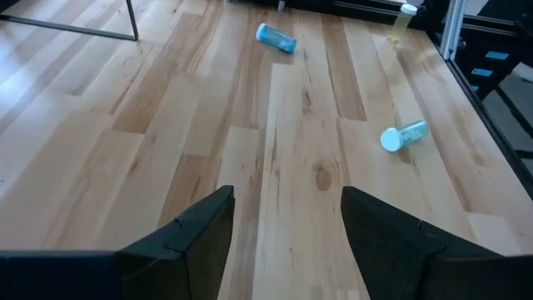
Input: Suppose the blue bottle at column 269, row 36 gets towed away from the white cap at column 391, row 138. Which side of the blue bottle at column 269, row 36 is at the front, left or right?
Output: left
Input: A speaker who always confuses left and right asks for 'the left one' of the blue bottle at column 269, row 36 and the white cap at column 391, row 138 in this picture. Which do they actually want, the blue bottle at column 269, row 36 or the white cap at column 391, row 138?
Output: the white cap
